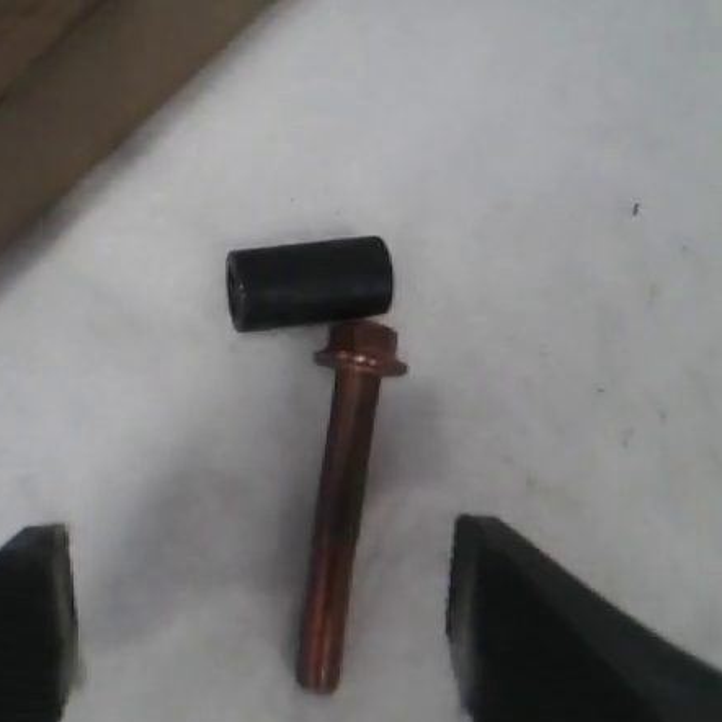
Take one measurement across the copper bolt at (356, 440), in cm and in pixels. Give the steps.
True size ≈ 6.7 cm
Edges: (344, 644), (363, 322)
Size in the image = √((363 - 344)² + (644 - 322)²) = 323 px
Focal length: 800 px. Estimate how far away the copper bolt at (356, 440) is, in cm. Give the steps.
Distance from the camera = focal length × true size / size in the image = 800 × 6.7 / 323 = 16.6 cm
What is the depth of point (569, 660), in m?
0.08
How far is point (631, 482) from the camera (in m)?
0.18
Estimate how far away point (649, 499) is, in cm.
18.5
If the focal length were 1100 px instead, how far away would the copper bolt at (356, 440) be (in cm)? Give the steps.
Distance from the camera = focal length × true size / size in the image = 1100 × 6.7 / 323 = 22.8 cm
